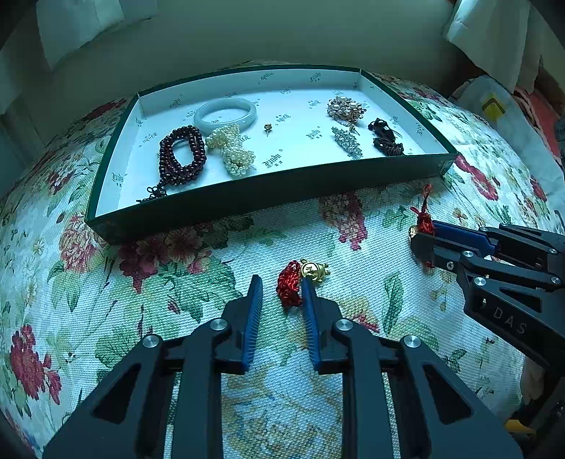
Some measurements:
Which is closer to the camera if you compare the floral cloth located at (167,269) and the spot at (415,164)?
The floral cloth located at (167,269).

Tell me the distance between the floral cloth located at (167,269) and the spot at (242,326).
~3.1 in.

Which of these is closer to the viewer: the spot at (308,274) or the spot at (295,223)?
The spot at (308,274).

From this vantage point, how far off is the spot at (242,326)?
~3.2 in.

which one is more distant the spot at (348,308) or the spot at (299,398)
The spot at (348,308).

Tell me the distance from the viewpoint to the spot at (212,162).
~7.1 in.

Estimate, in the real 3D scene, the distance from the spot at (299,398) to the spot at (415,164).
~7.7 in.

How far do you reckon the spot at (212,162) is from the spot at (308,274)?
~4.9 in.

